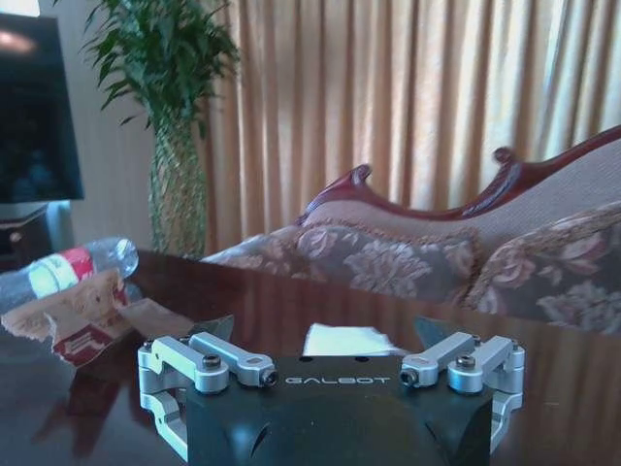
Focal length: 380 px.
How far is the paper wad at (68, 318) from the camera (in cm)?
33.5
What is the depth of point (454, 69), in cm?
191.0
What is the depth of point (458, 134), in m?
1.968
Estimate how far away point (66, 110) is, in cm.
203.7
